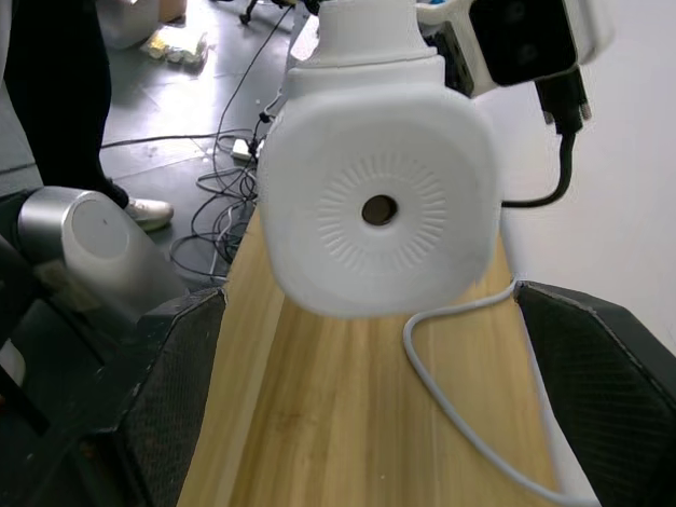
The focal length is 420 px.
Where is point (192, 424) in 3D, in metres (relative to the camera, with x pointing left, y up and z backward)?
(0.028, -0.033, -0.080)

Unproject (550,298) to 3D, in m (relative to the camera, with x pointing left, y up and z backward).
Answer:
(-0.045, -0.010, -0.089)

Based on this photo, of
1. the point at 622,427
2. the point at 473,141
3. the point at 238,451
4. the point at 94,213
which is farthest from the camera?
the point at 94,213

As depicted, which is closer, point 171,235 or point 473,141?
point 473,141

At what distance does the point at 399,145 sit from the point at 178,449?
78 mm

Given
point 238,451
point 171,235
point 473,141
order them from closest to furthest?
point 473,141 < point 238,451 < point 171,235

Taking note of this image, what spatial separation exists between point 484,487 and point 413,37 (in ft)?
1.018

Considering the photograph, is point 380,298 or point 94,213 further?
point 94,213

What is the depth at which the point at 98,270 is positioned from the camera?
13.43 inches

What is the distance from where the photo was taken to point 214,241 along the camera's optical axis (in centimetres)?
119.8

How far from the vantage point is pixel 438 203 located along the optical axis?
10.9 centimetres

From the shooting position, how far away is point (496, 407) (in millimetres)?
352

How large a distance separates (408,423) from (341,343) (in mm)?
80

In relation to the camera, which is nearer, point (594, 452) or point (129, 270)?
point (594, 452)

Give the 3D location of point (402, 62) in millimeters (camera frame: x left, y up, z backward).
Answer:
(-15, 45, -98)

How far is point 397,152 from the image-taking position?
3.98 inches

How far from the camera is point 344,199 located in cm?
10.8

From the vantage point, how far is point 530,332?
3.82 inches

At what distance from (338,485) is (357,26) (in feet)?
0.884

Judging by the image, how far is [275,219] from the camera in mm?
107

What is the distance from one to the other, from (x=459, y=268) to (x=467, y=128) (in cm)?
3.9

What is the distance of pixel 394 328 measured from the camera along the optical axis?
374 mm

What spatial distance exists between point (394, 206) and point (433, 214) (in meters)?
0.011
